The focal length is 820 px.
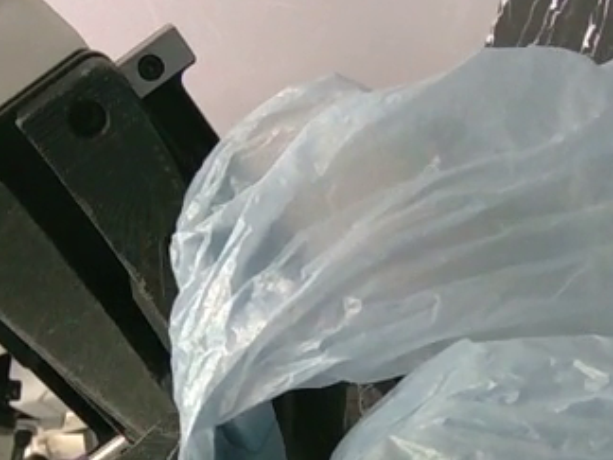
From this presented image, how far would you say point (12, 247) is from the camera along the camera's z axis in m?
0.17

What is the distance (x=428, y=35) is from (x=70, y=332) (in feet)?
2.11

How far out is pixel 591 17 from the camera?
1.806ft

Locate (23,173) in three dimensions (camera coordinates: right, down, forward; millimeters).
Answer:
(-60, -12, 177)

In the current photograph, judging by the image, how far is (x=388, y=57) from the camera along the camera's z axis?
0.77m

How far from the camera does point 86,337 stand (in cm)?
17.2

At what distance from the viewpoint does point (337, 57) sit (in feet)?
2.50

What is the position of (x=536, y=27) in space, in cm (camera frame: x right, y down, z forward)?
(17.2, -15.0, 62.5)

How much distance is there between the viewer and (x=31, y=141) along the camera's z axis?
17.6cm

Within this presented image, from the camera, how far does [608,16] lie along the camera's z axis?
20.88 inches

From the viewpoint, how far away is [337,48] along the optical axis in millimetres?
759

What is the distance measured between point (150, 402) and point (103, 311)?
0.85 inches

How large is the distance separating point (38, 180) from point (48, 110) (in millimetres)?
16

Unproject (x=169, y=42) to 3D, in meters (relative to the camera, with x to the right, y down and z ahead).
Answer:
(-0.031, -0.042, 0.190)

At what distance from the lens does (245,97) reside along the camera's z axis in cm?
77.0
